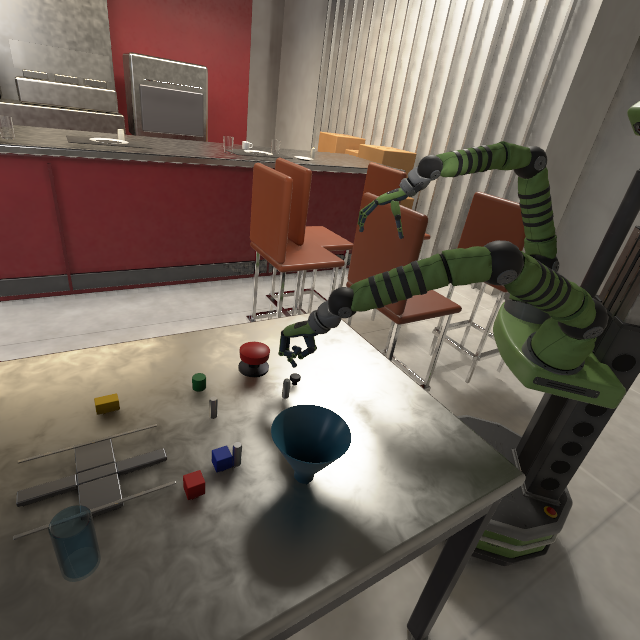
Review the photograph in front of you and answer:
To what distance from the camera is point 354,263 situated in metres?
1.883

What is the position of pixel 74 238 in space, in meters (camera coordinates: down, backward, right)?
(-0.583, -2.815, -1.755)

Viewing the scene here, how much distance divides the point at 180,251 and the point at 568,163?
12.122 ft

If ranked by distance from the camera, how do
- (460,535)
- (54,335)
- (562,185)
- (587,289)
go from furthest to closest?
(562,185), (54,335), (587,289), (460,535)

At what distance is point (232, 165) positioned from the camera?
3.095m

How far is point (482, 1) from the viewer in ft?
12.456

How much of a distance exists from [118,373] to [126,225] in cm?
225.5

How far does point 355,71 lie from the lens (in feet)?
17.746

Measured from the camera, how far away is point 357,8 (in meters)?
5.259

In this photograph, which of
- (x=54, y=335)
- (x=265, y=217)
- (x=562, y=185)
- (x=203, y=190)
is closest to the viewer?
(x=265, y=217)

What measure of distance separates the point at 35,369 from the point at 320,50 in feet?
21.861

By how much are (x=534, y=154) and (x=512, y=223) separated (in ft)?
2.970

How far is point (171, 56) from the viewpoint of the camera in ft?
17.163

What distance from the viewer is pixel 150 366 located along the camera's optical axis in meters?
1.114

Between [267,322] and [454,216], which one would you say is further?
[454,216]

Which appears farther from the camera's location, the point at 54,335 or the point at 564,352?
the point at 54,335

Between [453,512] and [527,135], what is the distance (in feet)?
12.416

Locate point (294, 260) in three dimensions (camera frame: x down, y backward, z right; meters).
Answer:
(-0.322, -2.133, -0.138)

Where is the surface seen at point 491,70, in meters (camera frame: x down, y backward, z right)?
(-2.421, -3.820, 1.664)

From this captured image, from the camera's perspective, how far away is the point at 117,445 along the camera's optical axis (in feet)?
2.824

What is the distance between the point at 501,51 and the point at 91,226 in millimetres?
3935

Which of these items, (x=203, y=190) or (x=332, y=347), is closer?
(x=332, y=347)

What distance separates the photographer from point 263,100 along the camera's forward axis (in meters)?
8.155
